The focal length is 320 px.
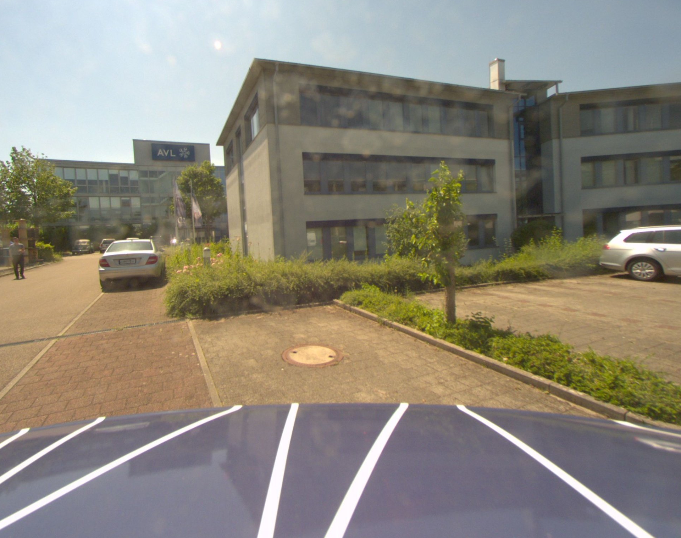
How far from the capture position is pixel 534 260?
1144cm

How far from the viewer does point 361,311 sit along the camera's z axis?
6.28 metres

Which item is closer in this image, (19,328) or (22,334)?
(22,334)

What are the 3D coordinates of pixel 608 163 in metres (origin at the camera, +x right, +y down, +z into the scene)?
(16.15, -6.58, 22.03)

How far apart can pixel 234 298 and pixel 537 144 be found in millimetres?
23392

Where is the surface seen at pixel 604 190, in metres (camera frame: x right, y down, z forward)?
(15.77, -4.88, 21.92)

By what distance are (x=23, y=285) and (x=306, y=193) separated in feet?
39.2

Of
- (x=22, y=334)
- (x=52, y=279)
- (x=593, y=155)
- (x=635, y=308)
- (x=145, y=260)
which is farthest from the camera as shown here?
(x=593, y=155)

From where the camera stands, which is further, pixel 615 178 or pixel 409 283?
pixel 615 178

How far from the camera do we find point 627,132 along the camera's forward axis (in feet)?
71.5

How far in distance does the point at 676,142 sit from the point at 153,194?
49075 mm

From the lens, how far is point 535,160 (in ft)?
74.2

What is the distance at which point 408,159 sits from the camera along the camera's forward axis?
56.3 feet

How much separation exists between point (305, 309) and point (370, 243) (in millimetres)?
10548

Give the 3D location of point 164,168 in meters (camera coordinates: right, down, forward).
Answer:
(-24.54, -13.82, 40.67)

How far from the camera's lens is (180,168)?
41817mm

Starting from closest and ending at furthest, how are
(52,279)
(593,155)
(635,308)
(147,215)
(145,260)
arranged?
(635,308) < (145,260) < (52,279) < (593,155) < (147,215)

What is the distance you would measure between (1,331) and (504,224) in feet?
73.6

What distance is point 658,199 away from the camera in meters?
22.2

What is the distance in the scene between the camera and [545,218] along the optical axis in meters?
22.9

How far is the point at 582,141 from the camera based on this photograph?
2149 centimetres

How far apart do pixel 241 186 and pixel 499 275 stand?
16374 mm
